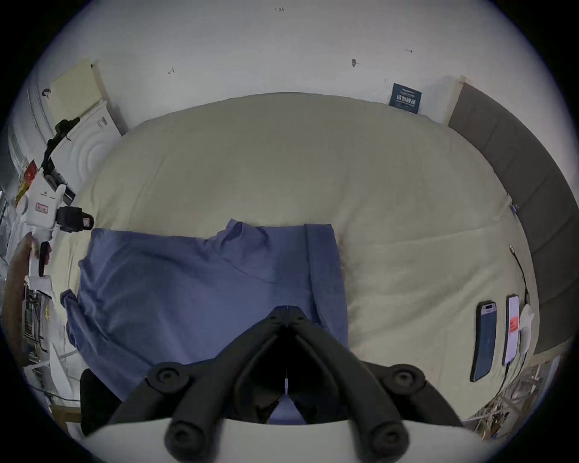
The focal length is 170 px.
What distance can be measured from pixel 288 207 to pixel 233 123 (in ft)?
1.309

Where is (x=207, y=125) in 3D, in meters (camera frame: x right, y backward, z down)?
(-0.283, -0.475, -0.367)

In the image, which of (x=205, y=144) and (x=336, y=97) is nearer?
(x=205, y=144)

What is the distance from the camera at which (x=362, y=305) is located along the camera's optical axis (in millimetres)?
191

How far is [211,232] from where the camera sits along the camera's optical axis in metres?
0.251

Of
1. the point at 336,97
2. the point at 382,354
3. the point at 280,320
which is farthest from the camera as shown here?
the point at 336,97

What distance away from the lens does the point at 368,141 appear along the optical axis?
37.0 centimetres

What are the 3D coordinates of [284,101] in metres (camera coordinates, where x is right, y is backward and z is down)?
(-0.021, -0.571, -0.536)

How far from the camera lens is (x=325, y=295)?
0.190 meters

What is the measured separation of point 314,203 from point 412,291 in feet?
0.657

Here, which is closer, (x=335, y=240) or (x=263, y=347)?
(x=263, y=347)

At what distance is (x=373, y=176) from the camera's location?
30.1cm

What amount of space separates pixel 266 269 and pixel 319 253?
0.070 m

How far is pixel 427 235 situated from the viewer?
0.230m

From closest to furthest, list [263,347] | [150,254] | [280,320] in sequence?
[263,347] → [280,320] → [150,254]

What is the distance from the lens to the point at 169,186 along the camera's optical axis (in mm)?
315

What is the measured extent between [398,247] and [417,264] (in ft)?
0.137

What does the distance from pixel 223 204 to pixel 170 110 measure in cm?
109.4

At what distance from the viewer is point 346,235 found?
240 millimetres

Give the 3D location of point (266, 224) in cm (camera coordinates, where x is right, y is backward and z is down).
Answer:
(-3.5, -25.5, -1.2)

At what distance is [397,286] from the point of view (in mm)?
198

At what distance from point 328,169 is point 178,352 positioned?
0.393 meters

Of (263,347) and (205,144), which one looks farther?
(205,144)
